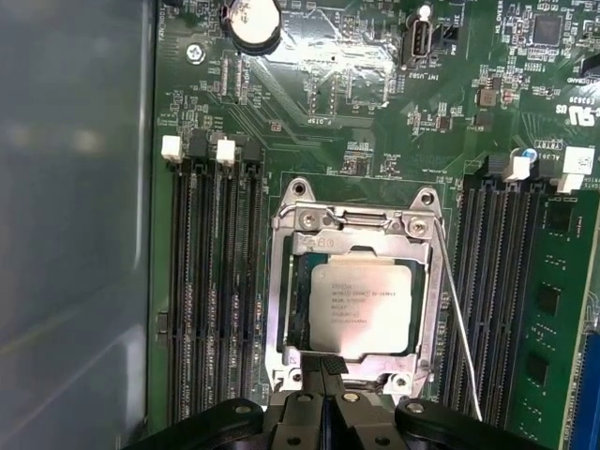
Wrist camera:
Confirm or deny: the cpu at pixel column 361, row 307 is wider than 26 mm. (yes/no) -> yes
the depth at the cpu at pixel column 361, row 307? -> 160 mm
